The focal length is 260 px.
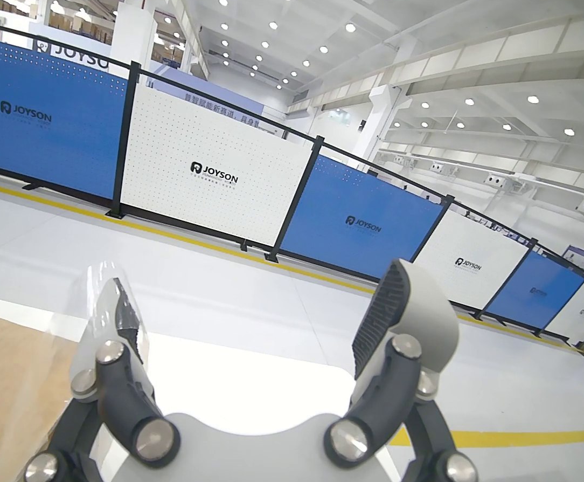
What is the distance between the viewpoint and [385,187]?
8.276ft

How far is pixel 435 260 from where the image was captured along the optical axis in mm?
2924

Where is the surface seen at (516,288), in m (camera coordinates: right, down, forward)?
(2.711, 0.598, 3.273)

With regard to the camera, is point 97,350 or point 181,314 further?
point 181,314

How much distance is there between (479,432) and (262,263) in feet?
5.882

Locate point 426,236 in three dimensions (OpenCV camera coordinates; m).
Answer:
(1.363, -0.008, 2.783)

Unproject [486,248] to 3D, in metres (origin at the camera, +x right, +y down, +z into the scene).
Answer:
(2.122, 0.108, 2.990)

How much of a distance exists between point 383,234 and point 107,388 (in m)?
2.787

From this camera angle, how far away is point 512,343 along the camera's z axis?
2950 mm

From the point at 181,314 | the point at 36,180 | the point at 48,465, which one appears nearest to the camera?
the point at 48,465

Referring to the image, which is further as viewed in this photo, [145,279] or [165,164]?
[165,164]

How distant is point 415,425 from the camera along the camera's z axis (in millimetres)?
79

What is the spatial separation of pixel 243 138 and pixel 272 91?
23.220ft

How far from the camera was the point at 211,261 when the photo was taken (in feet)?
6.484

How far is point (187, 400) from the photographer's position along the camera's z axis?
13.58 inches

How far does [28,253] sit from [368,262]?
272.1 cm

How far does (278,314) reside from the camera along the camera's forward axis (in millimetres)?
1713

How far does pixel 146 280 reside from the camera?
1.494 meters

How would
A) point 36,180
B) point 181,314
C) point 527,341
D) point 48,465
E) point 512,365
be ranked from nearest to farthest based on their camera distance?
point 48,465 → point 181,314 → point 36,180 → point 512,365 → point 527,341

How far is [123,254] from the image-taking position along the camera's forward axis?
1626mm

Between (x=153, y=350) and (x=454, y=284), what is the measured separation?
343.9cm

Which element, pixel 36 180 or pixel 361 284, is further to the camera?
pixel 361 284

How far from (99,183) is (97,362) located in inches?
92.42
